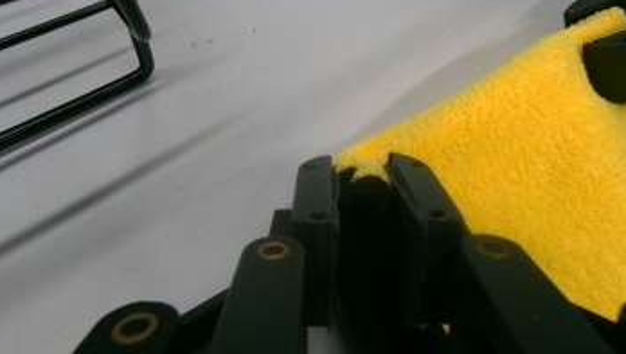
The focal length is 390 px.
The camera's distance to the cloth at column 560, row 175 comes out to 3.9 inches.
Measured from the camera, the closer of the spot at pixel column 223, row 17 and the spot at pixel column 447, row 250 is the spot at pixel column 447, row 250.
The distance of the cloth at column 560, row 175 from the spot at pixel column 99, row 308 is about 4.8 inches.
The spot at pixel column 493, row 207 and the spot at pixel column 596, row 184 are 1.1 inches apart.
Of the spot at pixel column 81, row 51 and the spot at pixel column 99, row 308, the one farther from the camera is the spot at pixel column 81, row 51.
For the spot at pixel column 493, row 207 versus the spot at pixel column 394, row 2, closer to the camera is the spot at pixel column 493, row 207.
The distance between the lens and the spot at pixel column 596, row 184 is 3.9 inches.
